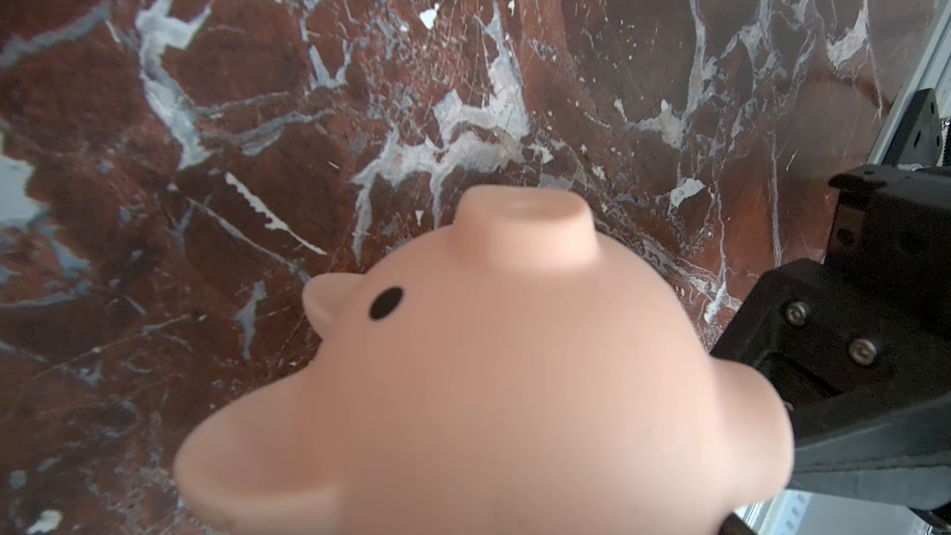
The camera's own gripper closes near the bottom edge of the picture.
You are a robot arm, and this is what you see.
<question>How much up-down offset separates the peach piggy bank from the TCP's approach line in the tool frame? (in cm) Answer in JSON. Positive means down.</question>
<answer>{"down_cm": -4.1}</answer>
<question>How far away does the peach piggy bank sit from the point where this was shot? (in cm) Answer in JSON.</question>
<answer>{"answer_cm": 6.2}</answer>
